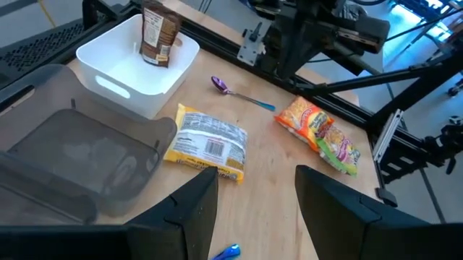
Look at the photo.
the brown pouch at column 159, row 32 approach depth from the jaw tips (inches): 15
end effector lateral offset to the brown pouch at column 159, row 32 (inches; use signs: + is left): 6
